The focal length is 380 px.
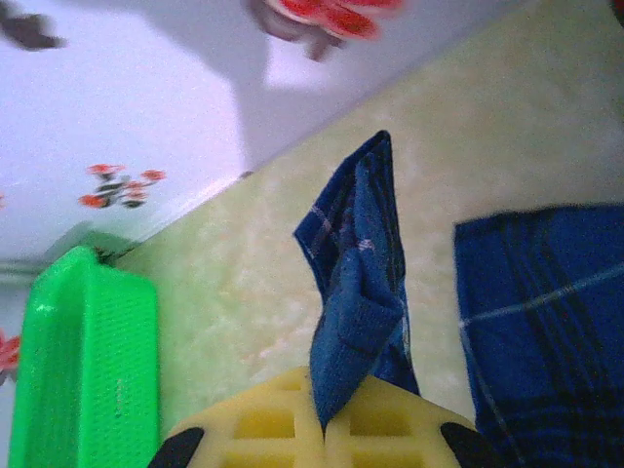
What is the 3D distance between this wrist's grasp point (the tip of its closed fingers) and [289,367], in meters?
0.256

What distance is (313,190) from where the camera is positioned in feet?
1.125

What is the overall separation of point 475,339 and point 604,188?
0.350ft

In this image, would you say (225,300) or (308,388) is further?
(225,300)

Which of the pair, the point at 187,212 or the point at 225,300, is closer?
the point at 225,300

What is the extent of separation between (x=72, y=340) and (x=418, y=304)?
0.564 metres

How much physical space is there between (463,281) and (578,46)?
0.152m

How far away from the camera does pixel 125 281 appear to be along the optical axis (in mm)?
464

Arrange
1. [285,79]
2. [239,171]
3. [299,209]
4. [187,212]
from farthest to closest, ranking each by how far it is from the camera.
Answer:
[187,212]
[239,171]
[299,209]
[285,79]

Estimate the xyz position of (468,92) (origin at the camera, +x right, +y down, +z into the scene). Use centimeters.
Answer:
(10.5, -9.8, 25.8)

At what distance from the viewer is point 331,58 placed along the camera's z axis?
272mm

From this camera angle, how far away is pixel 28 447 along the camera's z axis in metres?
0.518

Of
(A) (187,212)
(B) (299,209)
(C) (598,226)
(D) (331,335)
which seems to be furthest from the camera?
(A) (187,212)

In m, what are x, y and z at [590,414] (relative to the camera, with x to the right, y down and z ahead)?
(0.128, 0.084, 0.175)

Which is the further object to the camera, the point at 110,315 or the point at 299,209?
the point at 110,315

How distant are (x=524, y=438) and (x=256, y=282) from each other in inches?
9.96

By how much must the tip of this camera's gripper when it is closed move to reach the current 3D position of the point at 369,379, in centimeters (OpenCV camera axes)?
(1.0, -0.6, -1.4)

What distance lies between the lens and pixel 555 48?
8.89 inches

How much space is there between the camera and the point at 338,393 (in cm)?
6.6

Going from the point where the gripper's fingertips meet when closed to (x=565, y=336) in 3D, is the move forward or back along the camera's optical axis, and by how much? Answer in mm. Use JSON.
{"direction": "forward", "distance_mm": 92}

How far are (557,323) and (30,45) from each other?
339 mm

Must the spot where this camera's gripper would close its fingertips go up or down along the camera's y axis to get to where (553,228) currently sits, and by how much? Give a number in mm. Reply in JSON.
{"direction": "up", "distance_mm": 40}

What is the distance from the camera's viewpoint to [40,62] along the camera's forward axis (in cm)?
24.3

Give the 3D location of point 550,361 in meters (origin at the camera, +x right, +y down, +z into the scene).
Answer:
(0.118, 0.064, 0.189)

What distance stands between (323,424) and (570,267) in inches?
6.93

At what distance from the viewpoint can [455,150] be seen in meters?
0.259

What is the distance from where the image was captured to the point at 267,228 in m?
0.377
